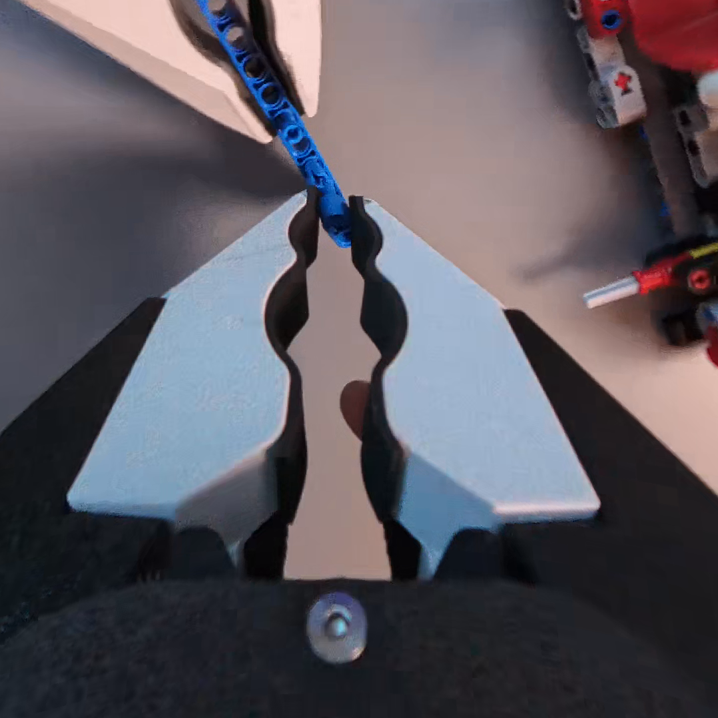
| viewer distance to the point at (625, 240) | 17.0 cm |
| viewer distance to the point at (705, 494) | 7.1 cm |
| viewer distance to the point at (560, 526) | 6.8 cm |
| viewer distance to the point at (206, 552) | 6.3 cm |
